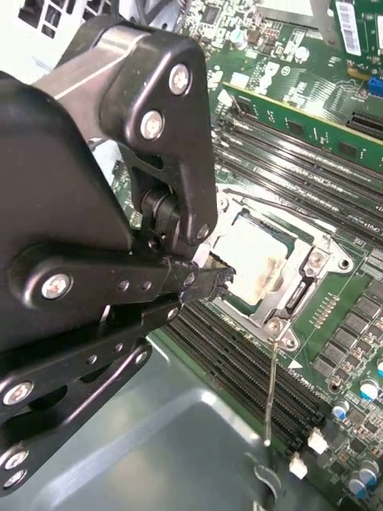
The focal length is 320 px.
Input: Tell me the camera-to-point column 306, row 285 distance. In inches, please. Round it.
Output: 7 in
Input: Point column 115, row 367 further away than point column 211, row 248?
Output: No
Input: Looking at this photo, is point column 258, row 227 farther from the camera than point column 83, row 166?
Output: Yes
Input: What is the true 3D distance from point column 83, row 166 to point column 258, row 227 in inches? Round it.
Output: 6 in
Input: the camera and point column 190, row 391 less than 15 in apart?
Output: Yes
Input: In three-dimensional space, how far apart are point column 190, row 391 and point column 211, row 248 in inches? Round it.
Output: 4 in
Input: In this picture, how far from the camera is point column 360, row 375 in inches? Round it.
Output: 7 in
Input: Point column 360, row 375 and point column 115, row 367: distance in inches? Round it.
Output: 5 in
